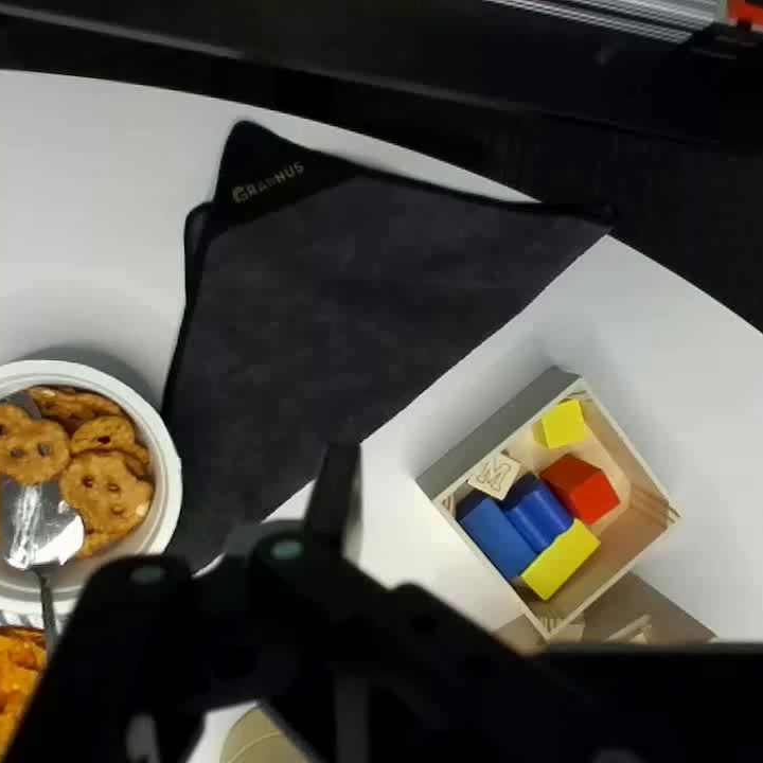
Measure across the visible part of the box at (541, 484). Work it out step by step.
Actual size ≈ 14.6 cm
Edges: (487, 418), (620, 579)
Size in the image = √((620 - 487)² + (579 - 418)²) = 209 px
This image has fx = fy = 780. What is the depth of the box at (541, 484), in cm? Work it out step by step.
Depth = focal length × actual size / size in the image = 780 × 14.6 / 209 = 54.5 cm
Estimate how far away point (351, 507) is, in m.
0.14
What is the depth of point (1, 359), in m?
0.51
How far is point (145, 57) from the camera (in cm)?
113.1
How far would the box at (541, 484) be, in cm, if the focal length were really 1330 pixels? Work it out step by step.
Depth = focal length × actual size / size in the image = 1330 × 14.6 / 209 = 92.9 cm
